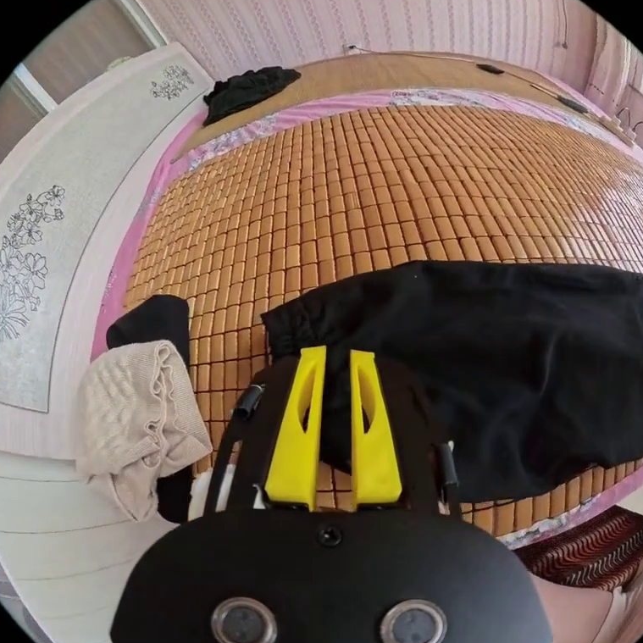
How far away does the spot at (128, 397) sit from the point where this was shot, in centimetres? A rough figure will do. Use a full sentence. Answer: The distance from the camera to the spot at (128, 397) is 29 centimetres.
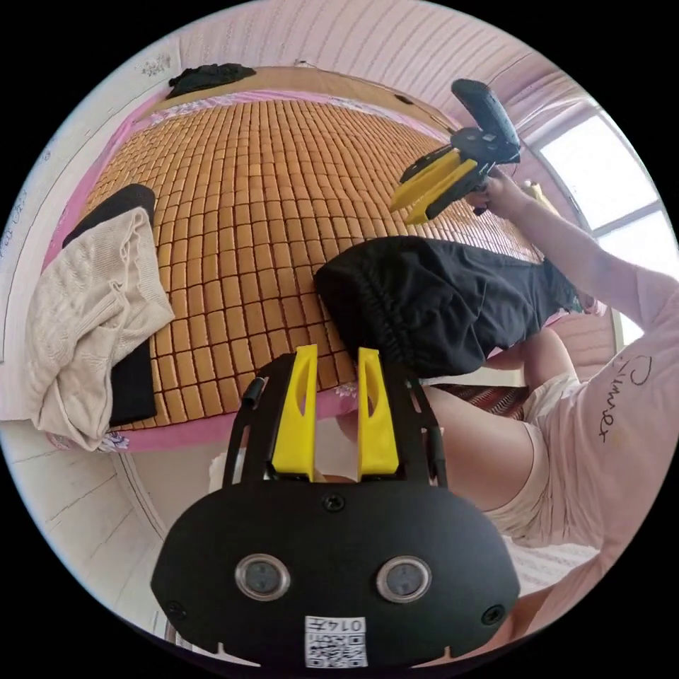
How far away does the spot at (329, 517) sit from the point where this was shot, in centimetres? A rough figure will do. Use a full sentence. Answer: The distance from the camera to the spot at (329, 517) is 4 centimetres.
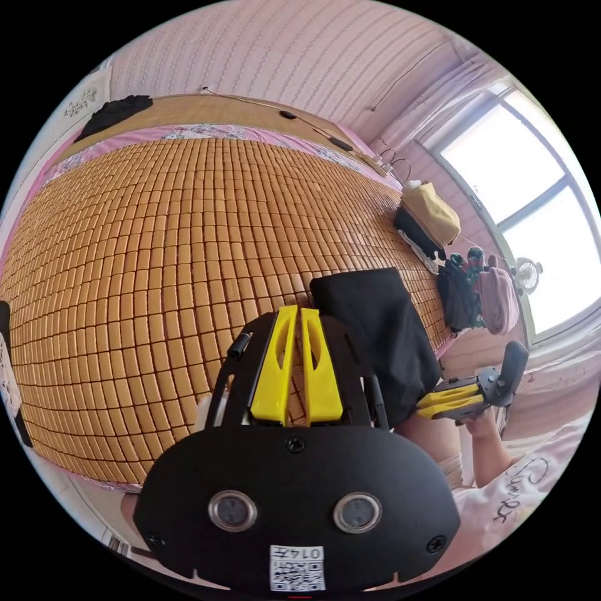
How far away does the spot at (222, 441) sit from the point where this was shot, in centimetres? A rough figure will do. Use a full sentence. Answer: The distance from the camera to the spot at (222, 441) is 4 centimetres.
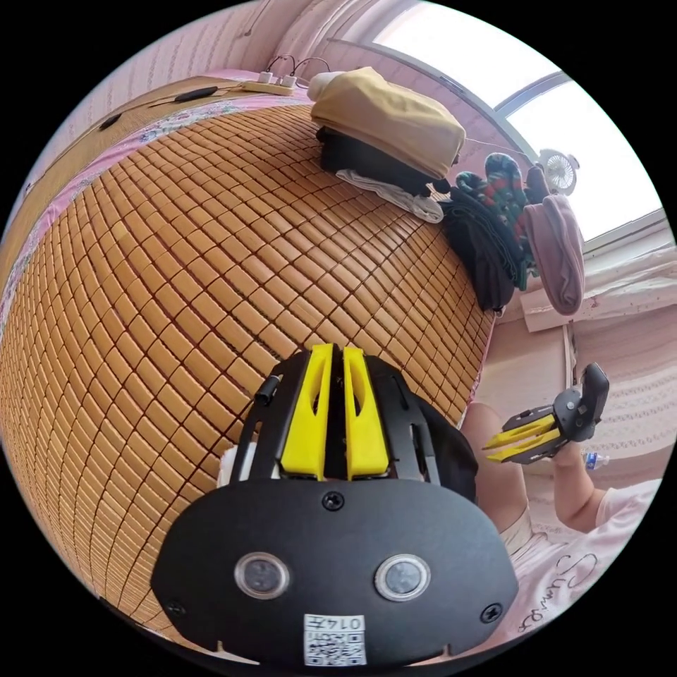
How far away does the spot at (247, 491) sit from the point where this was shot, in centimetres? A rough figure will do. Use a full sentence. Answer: The distance from the camera to the spot at (247, 491) is 5 centimetres.
